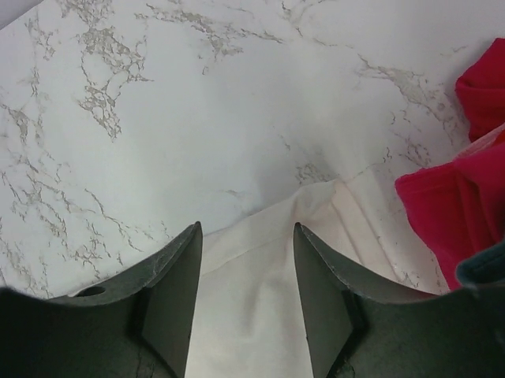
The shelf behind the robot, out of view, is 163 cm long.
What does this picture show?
Two black gripper fingers are over a pale cloth on a white marble-patterned surface, with bright red fabric off to the right.

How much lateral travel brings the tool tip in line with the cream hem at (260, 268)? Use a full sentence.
Measured sideways from the fingers, the position of the cream hem at (260, 268) is 9 millimetres to the right.

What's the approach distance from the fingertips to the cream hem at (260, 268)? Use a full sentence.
To be level with the cream hem at (260, 268), the gripper must still advance 15 millimetres.

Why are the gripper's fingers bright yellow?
The gripper's fingers are black, not yellow.

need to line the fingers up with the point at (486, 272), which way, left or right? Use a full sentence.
To bring the tool in line with the point at (486, 272), nudge it right.

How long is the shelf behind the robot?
The shelf is 163 cm long.

